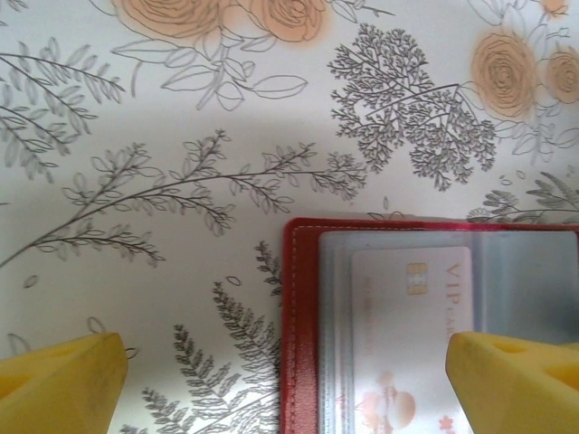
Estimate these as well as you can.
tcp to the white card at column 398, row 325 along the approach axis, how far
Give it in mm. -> ~31 millimeters
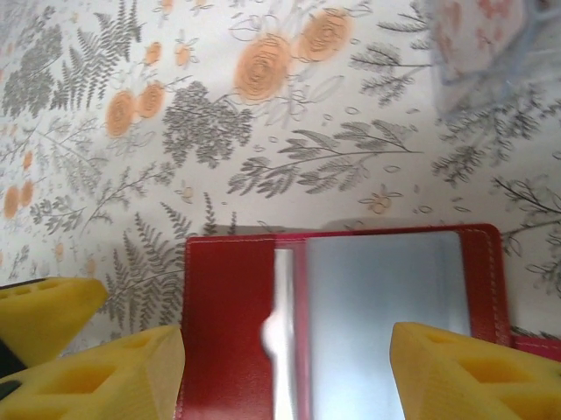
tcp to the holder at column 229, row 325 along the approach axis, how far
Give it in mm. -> ~69 millimeters
